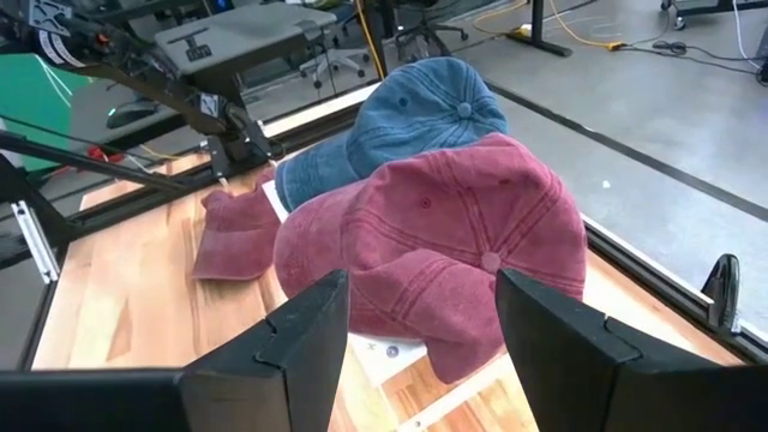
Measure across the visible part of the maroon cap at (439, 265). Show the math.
Physical size ≈ 15.4 cm
Endpoints: (388, 163), (486, 360)
Apparent size = √((486 - 388)² + (360 - 163)²) = 220 px
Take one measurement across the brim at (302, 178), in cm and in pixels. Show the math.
Physical size ≈ 8.7 cm
Endpoints: (277, 190), (347, 157)
Apparent size = √((347 - 277)² + (190 - 157)²) = 77 px
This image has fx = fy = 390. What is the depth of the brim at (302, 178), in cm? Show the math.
Depth = focal length × physical size / apparent size = 390 × 8.7 / 77 = 44.1 cm
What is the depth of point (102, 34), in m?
0.505
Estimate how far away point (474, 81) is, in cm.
41.4
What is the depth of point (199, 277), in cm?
56.7
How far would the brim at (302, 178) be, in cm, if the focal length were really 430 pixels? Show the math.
Depth = focal length × physical size / apparent size = 430 × 8.7 / 77 = 48.6 cm
